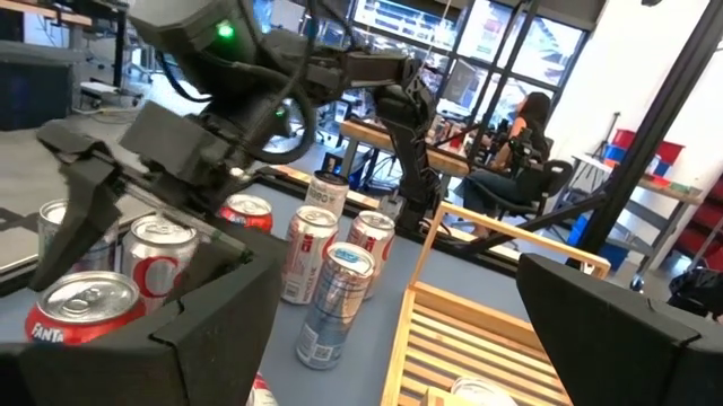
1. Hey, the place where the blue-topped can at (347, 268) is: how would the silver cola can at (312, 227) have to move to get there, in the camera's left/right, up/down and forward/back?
right: 4.8 cm / down: 3.6 cm / back: 9.5 cm
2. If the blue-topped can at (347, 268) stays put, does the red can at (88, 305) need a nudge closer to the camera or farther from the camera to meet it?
farther
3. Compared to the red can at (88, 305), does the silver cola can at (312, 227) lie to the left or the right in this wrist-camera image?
right
